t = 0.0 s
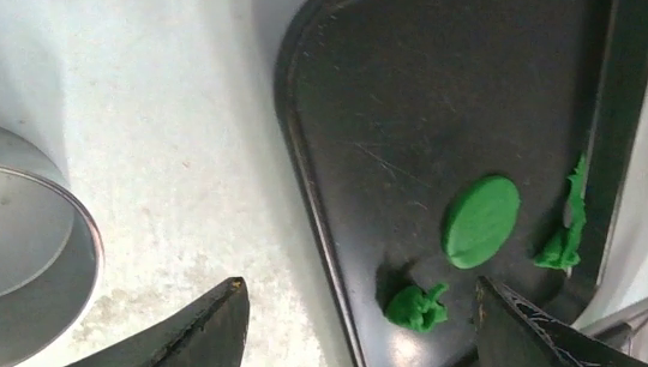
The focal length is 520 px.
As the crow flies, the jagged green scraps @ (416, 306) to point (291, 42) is 175mm.
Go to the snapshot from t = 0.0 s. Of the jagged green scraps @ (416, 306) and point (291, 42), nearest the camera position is point (291, 42).
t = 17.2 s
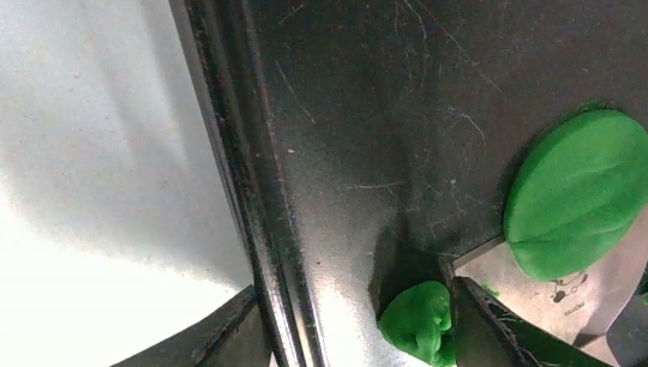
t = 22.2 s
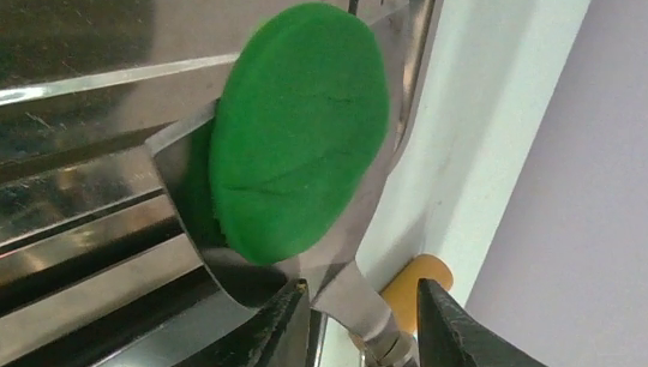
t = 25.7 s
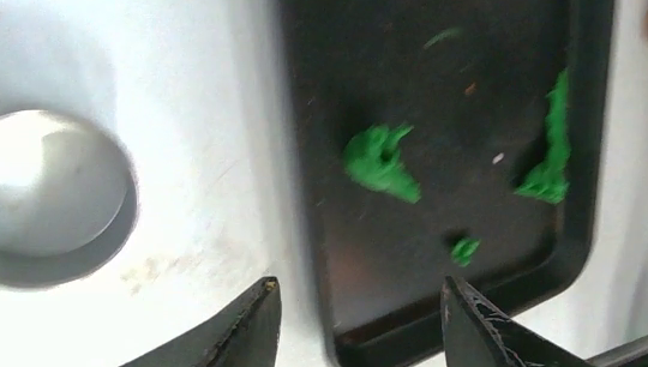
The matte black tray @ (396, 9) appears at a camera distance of 291mm.
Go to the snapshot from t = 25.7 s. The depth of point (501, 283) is 386mm.
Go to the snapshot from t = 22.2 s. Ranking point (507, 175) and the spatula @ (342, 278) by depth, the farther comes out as point (507, 175).
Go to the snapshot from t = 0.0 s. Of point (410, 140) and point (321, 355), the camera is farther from point (321, 355).
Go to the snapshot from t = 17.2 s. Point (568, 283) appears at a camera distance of 197mm.
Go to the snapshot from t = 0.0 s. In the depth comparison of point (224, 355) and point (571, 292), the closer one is point (224, 355).
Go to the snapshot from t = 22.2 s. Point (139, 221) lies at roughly 190mm from the camera.
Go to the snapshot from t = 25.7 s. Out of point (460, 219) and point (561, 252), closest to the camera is point (460, 219).
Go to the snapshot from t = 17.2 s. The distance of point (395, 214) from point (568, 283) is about 94mm.
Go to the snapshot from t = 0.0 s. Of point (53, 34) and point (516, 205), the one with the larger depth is point (516, 205).
